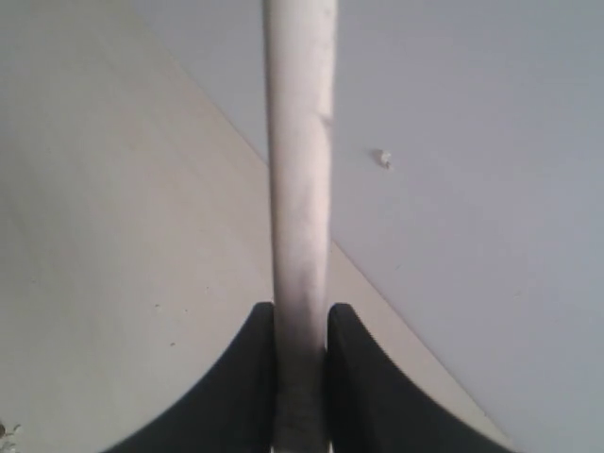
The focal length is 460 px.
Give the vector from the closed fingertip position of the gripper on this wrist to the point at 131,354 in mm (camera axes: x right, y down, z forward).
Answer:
(-132, 83, 248)

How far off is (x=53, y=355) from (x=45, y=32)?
1.426 feet

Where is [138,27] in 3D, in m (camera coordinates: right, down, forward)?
(-0.238, -0.265, 0.687)

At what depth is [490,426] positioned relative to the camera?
1.531 ft

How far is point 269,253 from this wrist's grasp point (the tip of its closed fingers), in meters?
0.382

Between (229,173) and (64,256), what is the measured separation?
0.214 metres

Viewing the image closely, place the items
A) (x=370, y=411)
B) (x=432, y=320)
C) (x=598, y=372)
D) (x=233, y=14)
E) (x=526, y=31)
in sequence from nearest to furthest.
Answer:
(x=370, y=411), (x=526, y=31), (x=598, y=372), (x=432, y=320), (x=233, y=14)

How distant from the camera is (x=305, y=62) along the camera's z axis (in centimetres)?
7.2

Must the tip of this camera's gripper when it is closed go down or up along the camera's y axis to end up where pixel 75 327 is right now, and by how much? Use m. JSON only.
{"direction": "down", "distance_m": 0.061}

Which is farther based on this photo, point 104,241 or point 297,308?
point 104,241

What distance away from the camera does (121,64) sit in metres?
0.613

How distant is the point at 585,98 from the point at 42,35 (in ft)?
1.959

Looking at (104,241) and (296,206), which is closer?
(296,206)

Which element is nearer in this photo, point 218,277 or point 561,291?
point 561,291

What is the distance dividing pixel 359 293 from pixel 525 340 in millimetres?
169

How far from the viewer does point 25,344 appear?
0.341m

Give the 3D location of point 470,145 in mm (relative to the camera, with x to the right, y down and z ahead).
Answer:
(142, -53, 391)

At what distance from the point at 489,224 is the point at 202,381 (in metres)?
0.368

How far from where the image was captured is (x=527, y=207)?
1.229 ft

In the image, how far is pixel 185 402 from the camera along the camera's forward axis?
7.4 centimetres

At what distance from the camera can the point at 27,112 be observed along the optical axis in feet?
1.611

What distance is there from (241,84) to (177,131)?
0.097 metres

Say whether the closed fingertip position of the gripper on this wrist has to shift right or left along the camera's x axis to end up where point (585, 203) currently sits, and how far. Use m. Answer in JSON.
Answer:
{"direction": "right", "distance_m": 0.209}

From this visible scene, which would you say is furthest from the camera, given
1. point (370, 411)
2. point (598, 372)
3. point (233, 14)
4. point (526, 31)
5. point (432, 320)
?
point (233, 14)

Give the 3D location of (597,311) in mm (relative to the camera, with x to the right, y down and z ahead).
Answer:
(230, 80, 363)

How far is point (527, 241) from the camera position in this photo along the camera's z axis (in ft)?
1.260

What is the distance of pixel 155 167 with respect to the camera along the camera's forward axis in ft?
1.690
